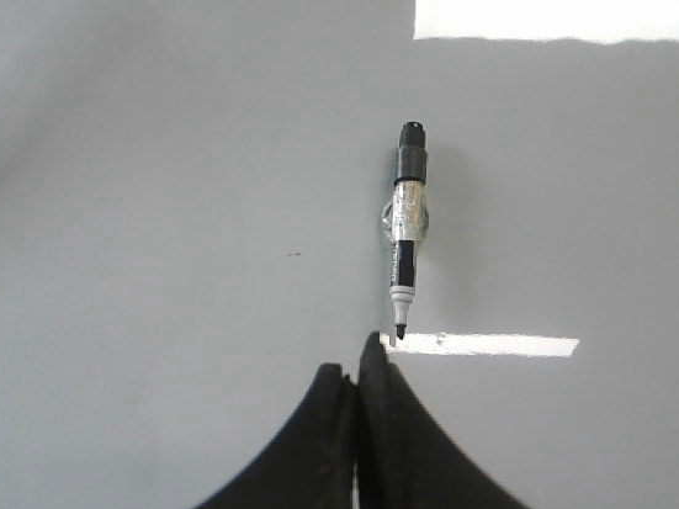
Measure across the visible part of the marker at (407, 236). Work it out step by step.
Actual span ≈ 12.4 cm
Opposite edges: (407, 123), (407, 322)
Span in the image = 322 − 123 = 199 px
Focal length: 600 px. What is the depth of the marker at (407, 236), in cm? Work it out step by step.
Depth = focal length × actual span ÷ span in the image = 600 × 12.4 ÷ 199 = 37.4 cm
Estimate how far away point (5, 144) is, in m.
0.385
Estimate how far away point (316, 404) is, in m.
0.107
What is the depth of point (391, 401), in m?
0.104
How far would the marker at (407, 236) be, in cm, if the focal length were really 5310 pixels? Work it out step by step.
Depth = focal length × actual span ÷ span in the image = 5310 × 12.4 ÷ 199 = 330.9 cm
